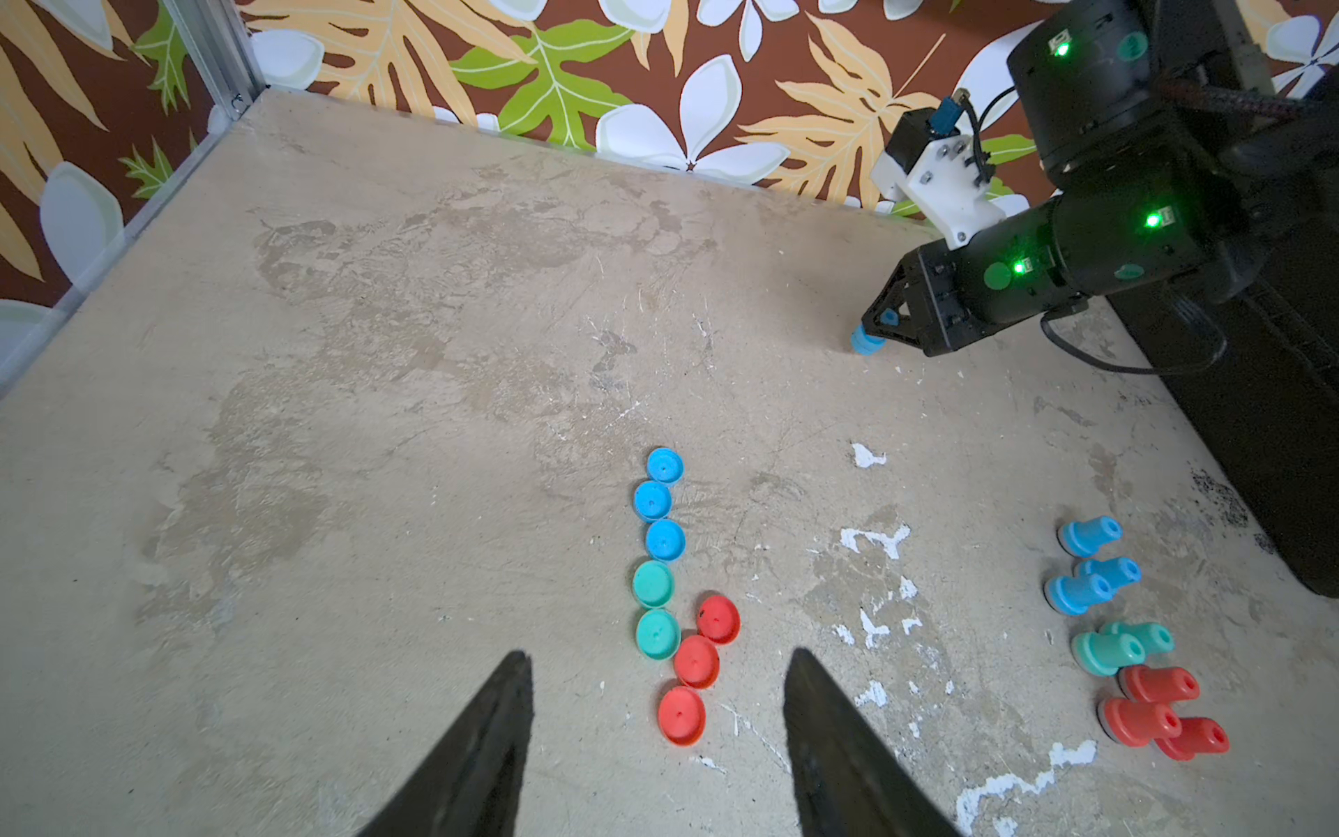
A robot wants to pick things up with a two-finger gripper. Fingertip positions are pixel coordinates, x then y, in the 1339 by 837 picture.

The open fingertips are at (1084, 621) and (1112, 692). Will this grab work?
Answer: Yes

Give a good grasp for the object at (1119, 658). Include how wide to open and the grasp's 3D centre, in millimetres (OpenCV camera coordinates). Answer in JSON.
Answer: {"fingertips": [[1102, 684], [1115, 617]], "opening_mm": 57, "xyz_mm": [318, 159, 334]}

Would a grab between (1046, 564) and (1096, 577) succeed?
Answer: No

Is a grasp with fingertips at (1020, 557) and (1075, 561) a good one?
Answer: No

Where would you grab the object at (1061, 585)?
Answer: [[1057, 626], [1071, 571]]

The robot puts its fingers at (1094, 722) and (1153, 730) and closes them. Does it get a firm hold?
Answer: Yes

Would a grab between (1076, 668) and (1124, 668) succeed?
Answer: No

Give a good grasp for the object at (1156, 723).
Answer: [[1120, 693], [1124, 751]]

